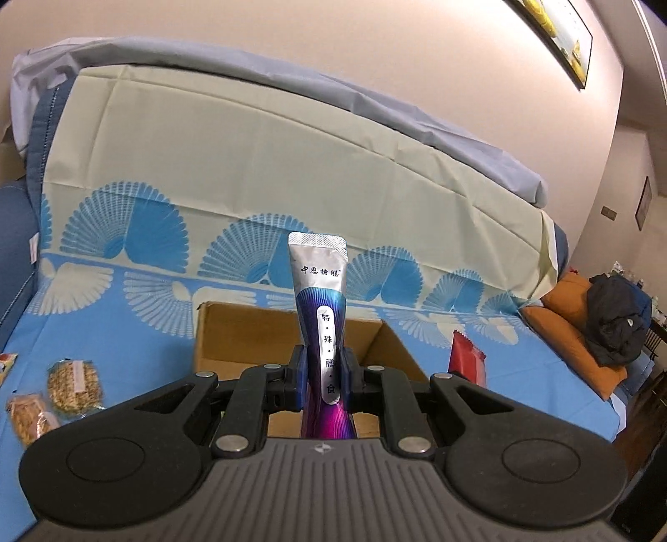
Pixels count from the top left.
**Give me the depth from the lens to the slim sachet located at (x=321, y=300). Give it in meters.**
About 0.171 meters.

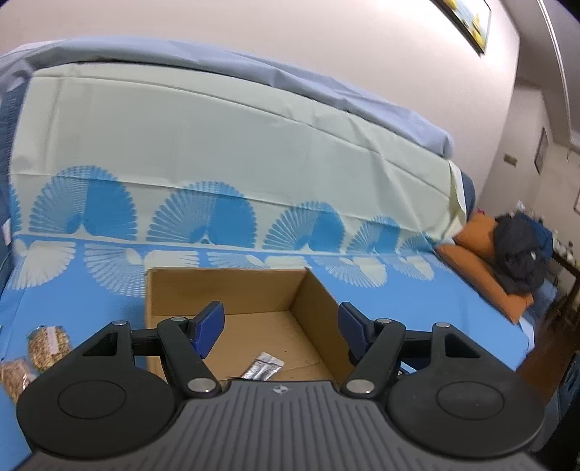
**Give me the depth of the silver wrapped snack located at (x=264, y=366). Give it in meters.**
About 0.380 meters.

